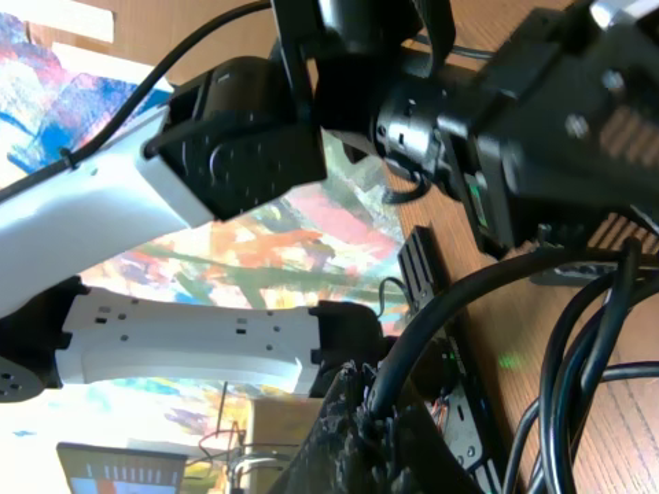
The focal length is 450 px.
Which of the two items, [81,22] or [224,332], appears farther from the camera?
[81,22]

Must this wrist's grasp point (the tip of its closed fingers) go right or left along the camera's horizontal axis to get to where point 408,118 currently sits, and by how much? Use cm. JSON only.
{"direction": "right", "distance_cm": 2.8}

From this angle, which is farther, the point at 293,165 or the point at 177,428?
the point at 177,428

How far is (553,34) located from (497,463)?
0.345m

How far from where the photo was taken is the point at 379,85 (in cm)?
20.8

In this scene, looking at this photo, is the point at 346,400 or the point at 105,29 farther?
the point at 105,29

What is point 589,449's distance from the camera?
30.0 cm

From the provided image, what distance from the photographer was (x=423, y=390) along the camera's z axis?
0.432 metres

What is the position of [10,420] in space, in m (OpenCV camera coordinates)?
(-1.110, 0.607, 1.631)

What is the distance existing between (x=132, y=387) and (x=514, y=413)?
147.9 cm

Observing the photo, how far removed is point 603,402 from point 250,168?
28.3cm

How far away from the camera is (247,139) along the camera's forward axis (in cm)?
20.8

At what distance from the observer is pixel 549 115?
0.135 metres

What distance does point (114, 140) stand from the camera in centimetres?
23.7

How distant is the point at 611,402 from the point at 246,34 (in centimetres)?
74.5

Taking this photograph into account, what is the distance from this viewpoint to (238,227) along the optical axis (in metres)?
1.069

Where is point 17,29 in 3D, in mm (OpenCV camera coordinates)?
(-502, -351, 751)

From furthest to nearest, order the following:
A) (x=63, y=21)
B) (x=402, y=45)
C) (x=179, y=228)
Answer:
(x=63, y=21)
(x=179, y=228)
(x=402, y=45)

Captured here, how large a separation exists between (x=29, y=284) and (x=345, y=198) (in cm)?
79.5

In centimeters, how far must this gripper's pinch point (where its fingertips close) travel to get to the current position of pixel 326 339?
31.0

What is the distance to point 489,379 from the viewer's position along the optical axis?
42.0 cm

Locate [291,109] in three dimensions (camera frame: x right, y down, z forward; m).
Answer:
(-0.018, -0.068, 0.222)

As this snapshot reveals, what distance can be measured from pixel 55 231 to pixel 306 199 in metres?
0.795

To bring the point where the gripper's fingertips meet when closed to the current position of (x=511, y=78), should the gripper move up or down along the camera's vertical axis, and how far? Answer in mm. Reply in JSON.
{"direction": "up", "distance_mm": 91}

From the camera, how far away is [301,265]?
1177mm

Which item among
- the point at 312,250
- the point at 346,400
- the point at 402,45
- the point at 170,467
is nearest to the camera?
the point at 346,400

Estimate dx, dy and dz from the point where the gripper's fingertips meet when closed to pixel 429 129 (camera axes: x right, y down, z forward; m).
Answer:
(0.036, -0.085, 0.093)
